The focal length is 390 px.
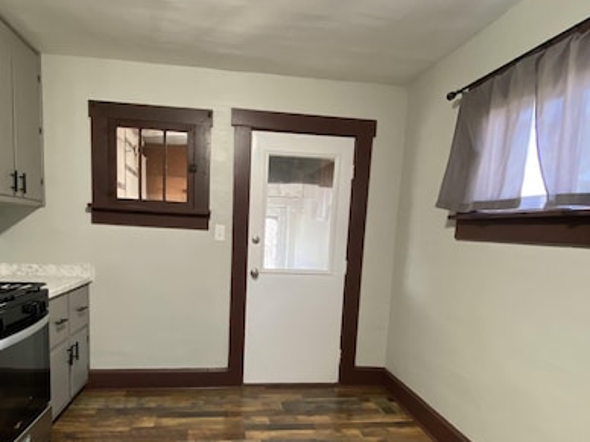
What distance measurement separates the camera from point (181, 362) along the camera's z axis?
2922 millimetres

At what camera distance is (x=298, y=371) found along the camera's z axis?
3107 millimetres

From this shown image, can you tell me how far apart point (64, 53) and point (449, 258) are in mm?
2924

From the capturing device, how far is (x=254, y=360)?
120 inches

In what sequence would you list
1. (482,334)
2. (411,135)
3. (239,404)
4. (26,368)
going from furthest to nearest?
(411,135) > (239,404) > (482,334) > (26,368)

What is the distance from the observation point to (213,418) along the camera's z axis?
2445 millimetres

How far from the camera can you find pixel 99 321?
2.81m

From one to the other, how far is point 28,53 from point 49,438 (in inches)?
94.3

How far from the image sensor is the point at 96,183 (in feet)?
9.26

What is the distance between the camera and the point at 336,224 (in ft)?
10.4

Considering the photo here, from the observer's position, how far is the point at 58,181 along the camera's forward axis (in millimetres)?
2784

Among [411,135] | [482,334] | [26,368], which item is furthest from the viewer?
[411,135]

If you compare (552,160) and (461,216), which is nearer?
(552,160)

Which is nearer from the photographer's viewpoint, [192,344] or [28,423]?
[28,423]

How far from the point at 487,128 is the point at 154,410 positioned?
266cm

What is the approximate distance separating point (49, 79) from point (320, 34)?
189 centimetres

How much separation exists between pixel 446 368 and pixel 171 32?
263cm

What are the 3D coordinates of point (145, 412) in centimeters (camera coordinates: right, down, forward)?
(-102, 131, 245)

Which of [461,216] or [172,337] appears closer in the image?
[461,216]

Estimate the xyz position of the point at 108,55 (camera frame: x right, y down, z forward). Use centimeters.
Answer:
(-129, -111, 280)

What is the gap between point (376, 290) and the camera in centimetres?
325

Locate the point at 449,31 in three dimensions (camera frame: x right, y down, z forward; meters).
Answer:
(0.85, -1.03, 2.45)

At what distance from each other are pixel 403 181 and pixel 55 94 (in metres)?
2.63
